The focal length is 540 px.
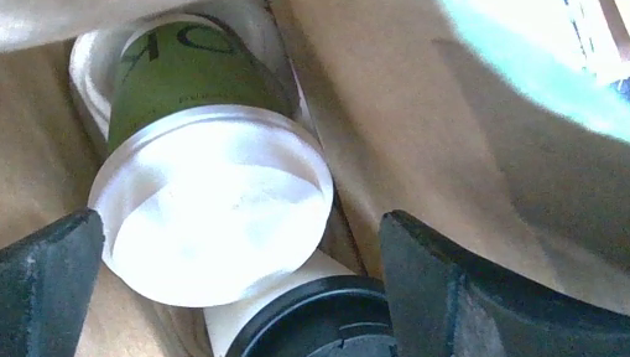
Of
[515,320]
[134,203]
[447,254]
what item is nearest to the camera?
[515,320]

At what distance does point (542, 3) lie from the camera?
0.354m

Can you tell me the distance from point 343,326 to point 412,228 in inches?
3.34

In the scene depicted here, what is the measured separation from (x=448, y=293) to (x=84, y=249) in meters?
0.090

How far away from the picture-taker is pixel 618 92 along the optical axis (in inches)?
15.42

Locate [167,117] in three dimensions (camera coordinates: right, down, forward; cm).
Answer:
(-4.9, -2.0, 17.4)

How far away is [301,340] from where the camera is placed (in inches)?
7.93

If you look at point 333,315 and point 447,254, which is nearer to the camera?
point 447,254

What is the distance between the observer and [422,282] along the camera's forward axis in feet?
0.385

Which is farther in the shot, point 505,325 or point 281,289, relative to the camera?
point 281,289

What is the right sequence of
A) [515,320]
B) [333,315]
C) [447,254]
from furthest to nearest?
[333,315]
[447,254]
[515,320]

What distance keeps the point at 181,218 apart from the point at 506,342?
4.69 inches

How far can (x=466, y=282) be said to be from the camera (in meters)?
0.096

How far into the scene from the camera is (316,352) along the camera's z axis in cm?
19.9

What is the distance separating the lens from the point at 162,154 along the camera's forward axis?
0.167 meters

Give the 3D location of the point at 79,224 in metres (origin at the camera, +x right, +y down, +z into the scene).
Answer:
(-0.059, 0.012, 0.130)

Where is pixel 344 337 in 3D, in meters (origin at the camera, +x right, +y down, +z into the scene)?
(0.010, 0.058, 0.200)

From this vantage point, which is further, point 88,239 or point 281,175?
point 281,175

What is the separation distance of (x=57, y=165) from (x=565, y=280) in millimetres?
268

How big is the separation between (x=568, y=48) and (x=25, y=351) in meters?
0.359

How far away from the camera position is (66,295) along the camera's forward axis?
0.399ft

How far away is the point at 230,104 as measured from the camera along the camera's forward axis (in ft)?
0.594

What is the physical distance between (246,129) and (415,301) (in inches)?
3.24
